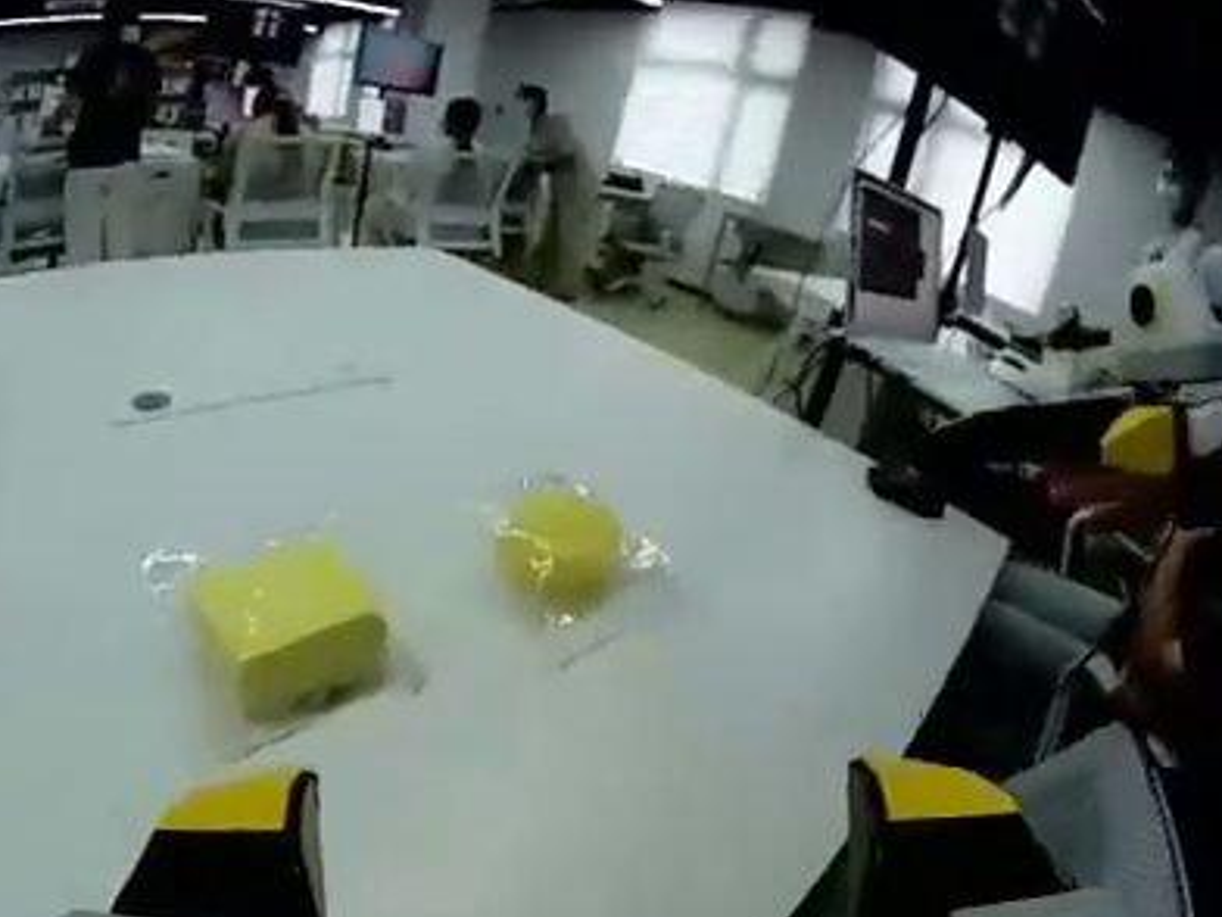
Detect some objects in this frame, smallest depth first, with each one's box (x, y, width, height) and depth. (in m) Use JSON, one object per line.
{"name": "yellow square block", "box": [184, 543, 203, 171], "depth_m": 0.291}
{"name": "yellow round object", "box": [496, 487, 127, 127], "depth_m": 0.411}
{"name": "computer monitor", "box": [845, 175, 96, 168], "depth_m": 0.917}
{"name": "white office chair", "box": [106, 156, 97, 103], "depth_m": 2.375}
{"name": "white office chair", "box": [224, 137, 110, 113], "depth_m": 2.476}
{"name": "computer monitor", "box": [203, 0, 106, 69], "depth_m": 2.520}
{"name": "white office chair", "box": [402, 150, 115, 106], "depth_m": 3.098}
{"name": "computer monitor", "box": [355, 25, 88, 72], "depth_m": 3.162}
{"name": "white office chair", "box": [599, 172, 96, 137], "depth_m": 4.866}

